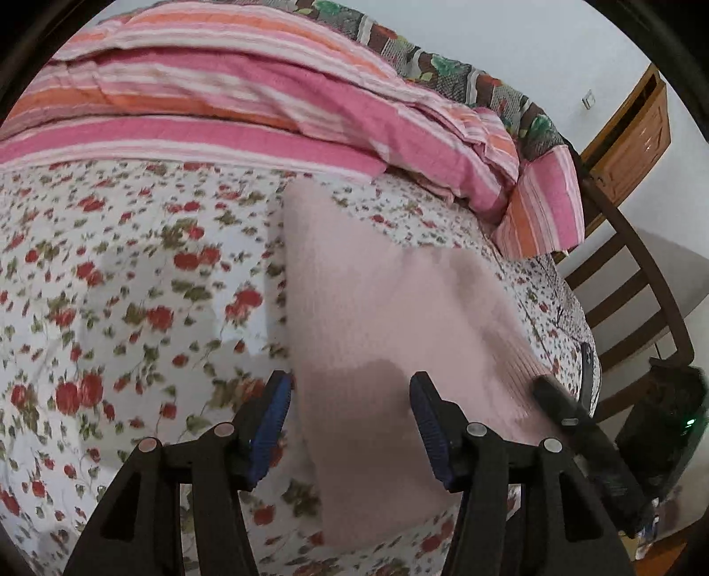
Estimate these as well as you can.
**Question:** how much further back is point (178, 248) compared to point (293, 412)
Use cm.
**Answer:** 3.6

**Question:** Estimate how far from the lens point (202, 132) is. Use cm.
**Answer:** 27.4

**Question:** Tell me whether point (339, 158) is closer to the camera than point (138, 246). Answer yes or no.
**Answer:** No.

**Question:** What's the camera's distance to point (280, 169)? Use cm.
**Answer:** 32.0

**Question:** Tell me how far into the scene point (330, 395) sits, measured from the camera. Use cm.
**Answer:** 14.1

